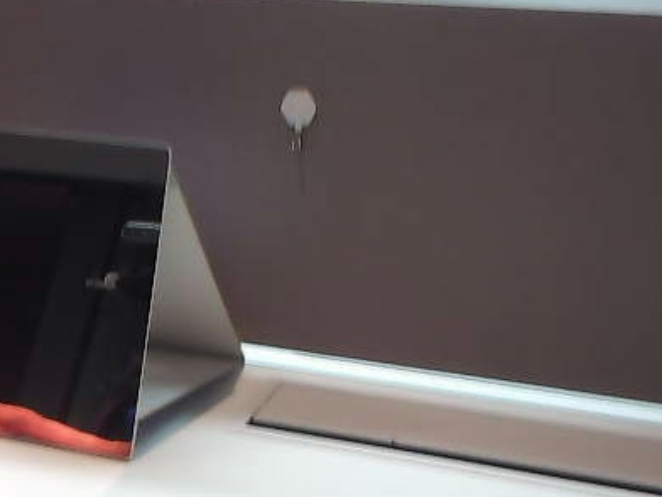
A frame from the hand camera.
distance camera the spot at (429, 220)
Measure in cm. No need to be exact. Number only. 67
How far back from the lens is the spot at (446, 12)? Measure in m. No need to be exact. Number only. 0.63
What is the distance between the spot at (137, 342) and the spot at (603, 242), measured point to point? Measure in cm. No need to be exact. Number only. 38
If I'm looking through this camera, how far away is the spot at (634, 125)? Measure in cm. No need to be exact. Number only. 61
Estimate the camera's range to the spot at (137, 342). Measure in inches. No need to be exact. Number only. 22
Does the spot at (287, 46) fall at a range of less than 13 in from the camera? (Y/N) N
